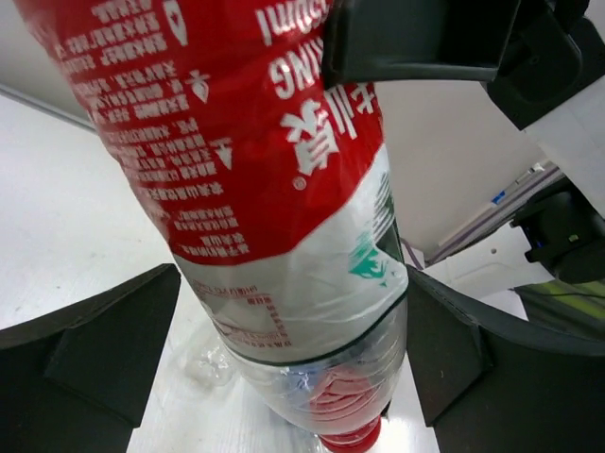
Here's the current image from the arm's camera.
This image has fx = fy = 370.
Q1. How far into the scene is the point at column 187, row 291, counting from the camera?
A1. 0.539 m.

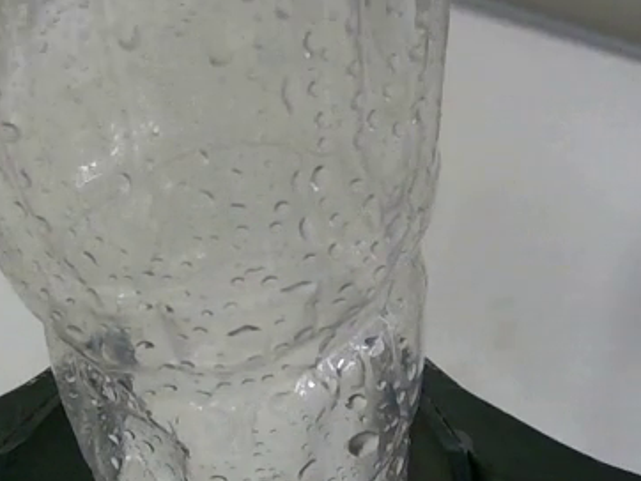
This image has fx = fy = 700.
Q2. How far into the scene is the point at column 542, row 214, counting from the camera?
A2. 0.562 m.

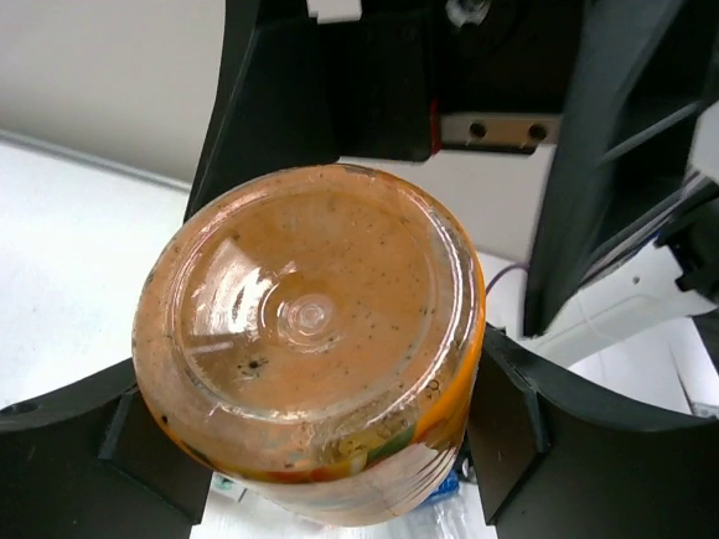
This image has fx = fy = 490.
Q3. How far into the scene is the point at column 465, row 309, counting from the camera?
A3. 0.085 m.

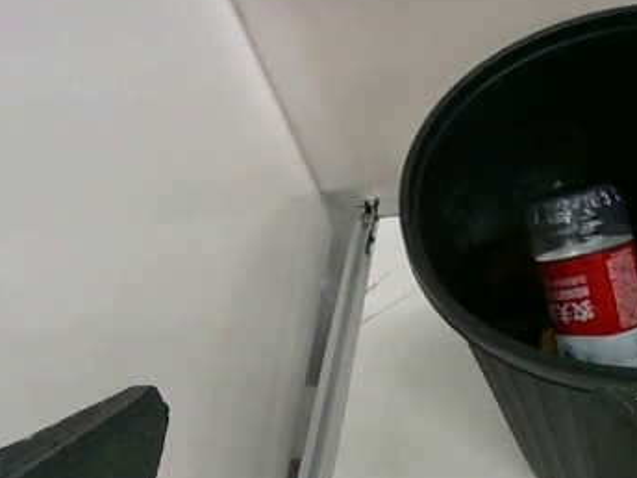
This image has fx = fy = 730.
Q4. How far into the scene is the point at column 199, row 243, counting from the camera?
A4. 0.544 m.

